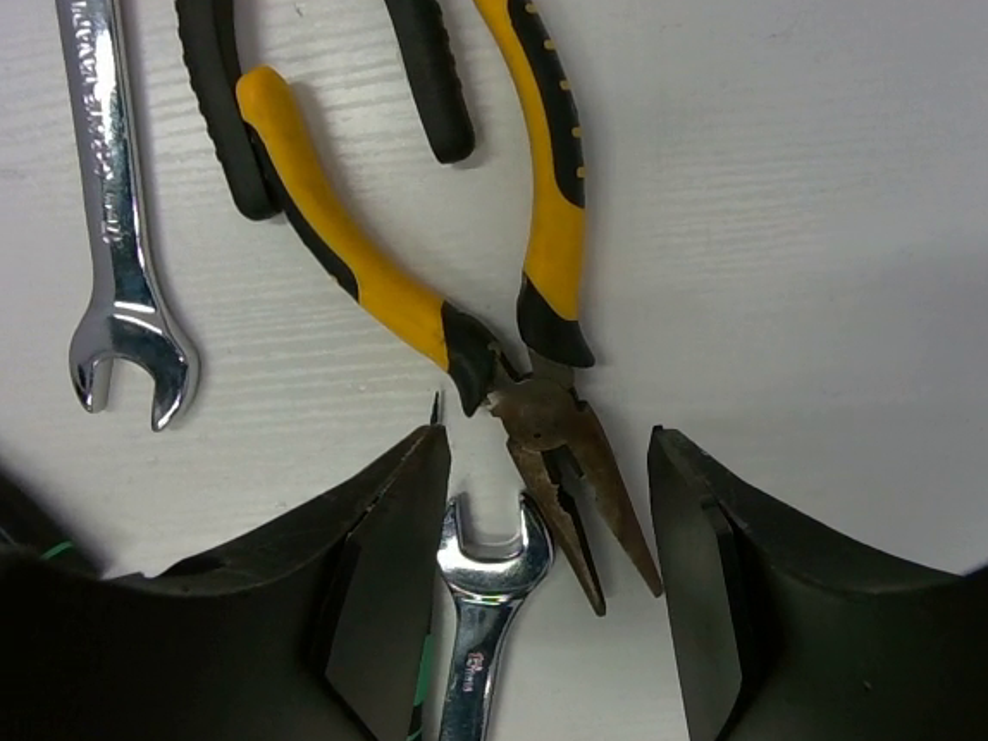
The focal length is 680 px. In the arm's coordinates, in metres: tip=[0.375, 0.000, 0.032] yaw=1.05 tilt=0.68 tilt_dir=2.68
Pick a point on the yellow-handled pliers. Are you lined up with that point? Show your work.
Yellow-handled pliers: pixel (556, 435)
Spot straight below the gripper: (548, 424)
Offset right in the picture: about 0.002 m
Offset up in the picture: about -0.002 m
Picture right, in the arm's axes = (cos(yaw), sin(yaw)) = (cos(1.05), sin(1.05)) = (0.498, 0.867)
Picture up, in the arm's axes = (-sin(yaw), cos(yaw)) = (-0.867, 0.498)
Move = offset right * picture right + offset up * picture up = 0.002 * (0.498, 0.867) + (-0.002) * (-0.867, 0.498) = (0.003, 0.001) m
Target = tip + move = (0.375, 0.000) + (0.003, 0.001) = (0.378, 0.001) m
Distance to move = sqrt(0.003^2 + 0.001^2) = 0.003 m
Lined up (within 0.02 m)? 0.003 < 0.02, so yes
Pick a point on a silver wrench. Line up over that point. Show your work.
Silver wrench: pixel (128, 323)
Spot straight below the gripper: (548, 424)
Offset right in the picture: about -0.113 m
Offset up in the picture: about 0.023 m
Picture right, in the arm's axes = (cos(yaw), sin(yaw)) = (cos(1.05), sin(1.05)) = (0.498, 0.867)
Picture up, in the arm's axes = (-sin(yaw), cos(yaw)) = (-0.867, 0.498)
Move = offset right * picture right + offset up * picture up = -0.113 * (0.498, 0.867) + 0.023 * (-0.867, 0.498) = (-0.076, -0.087) m
Target = tip + move = (0.375, 0.000) + (-0.076, -0.087) = (0.299, -0.087) m
Distance to move = sqrt((-0.076)^2 + (-0.087)^2) = 0.116 m
Lined up to begin with (within 0.02 m)? 0.116 >= 0.02, so no
